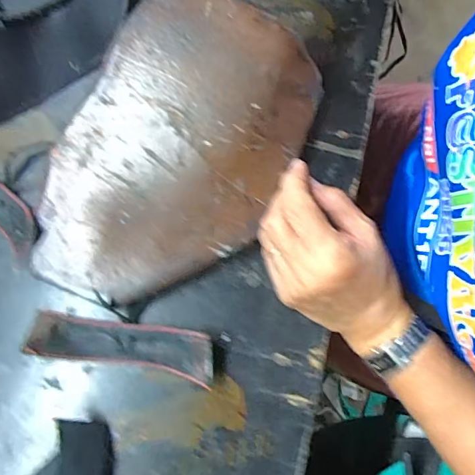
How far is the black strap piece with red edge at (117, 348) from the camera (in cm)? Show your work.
Edges: (30, 328), (213, 363)
Physical size ≈ 13.2 cm
Size in pixels = √((213 - 30)² + (363 - 328)²) = 186 px
Focal length ≈ 440 px
Distance = focal length · physical size / size in pixels = 440 · 13.2 / 186 = 31.2 cm
